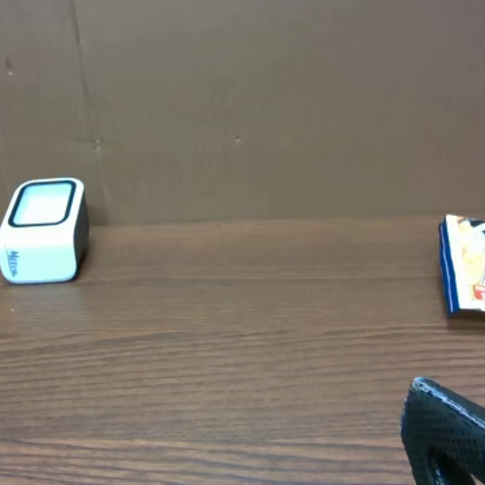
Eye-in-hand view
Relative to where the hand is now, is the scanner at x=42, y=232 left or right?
Left
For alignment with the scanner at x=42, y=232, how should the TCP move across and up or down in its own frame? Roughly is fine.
0.17 m to the left and 0.13 m down
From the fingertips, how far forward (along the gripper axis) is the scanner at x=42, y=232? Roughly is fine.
Approximately 0.38 m
